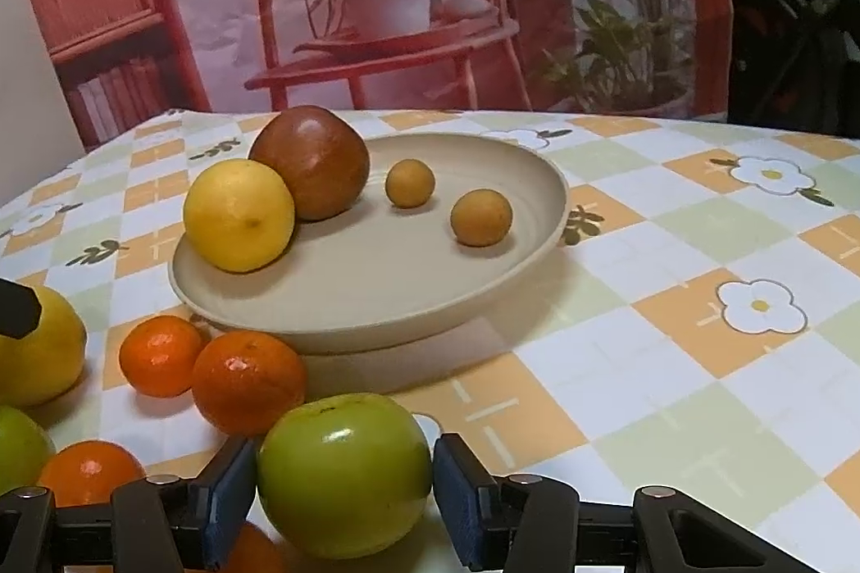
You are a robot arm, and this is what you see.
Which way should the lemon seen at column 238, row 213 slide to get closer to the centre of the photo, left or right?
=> right
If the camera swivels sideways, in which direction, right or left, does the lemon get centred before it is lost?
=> left
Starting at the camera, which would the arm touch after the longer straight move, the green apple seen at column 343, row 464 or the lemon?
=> the lemon
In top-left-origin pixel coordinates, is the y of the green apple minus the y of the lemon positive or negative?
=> positive
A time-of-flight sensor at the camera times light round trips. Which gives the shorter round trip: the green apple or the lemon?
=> the green apple
